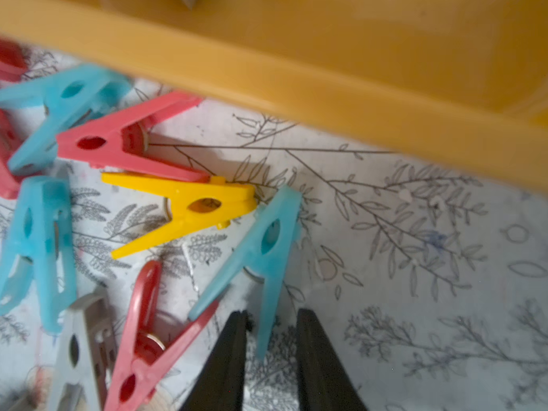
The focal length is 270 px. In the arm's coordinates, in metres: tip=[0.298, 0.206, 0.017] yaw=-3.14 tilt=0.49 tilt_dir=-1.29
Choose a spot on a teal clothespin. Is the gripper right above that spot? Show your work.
Teal clothespin: at (260, 248)
Spot straight below the gripper: (273, 319)
Gap right in the image ≈ -0.004 m
Gap up in the image ≈ 0.025 m
Image right, in the arm's axes = (cos(yaw), sin(yaw)) = (cos(-3.14), sin(-3.14)) = (-1.000, -0.002)
Image up, in the arm's axes = (-sin(yaw), cos(yaw)) = (0.002, -1.000)
Move = gap right × image right + gap up × image up = -0.004 × (-1.000, -0.002) + 0.025 × (0.002, -1.000) = (0.004, -0.025) m
New position = tip + move = (0.298, 0.206) + (0.004, -0.025) = (0.302, 0.181) m
Distance to move = √(0.004² + (-0.025)²) = 0.025 m
Lined up (within 0.02 m)? 0.025 ≥ 0.02, so no
